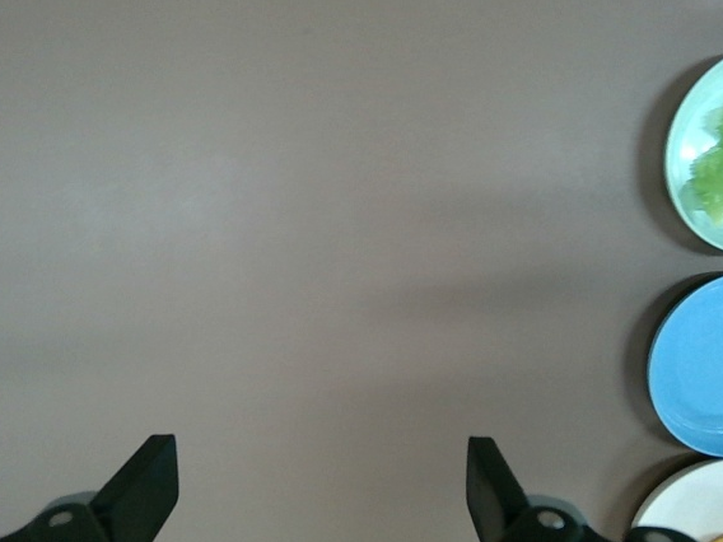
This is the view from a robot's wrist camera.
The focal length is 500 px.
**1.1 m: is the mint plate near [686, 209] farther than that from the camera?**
no

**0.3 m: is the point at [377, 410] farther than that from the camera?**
yes

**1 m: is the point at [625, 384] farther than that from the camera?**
no

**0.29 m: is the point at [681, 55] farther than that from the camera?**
yes

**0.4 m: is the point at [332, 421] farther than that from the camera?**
yes

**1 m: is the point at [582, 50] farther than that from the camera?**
no

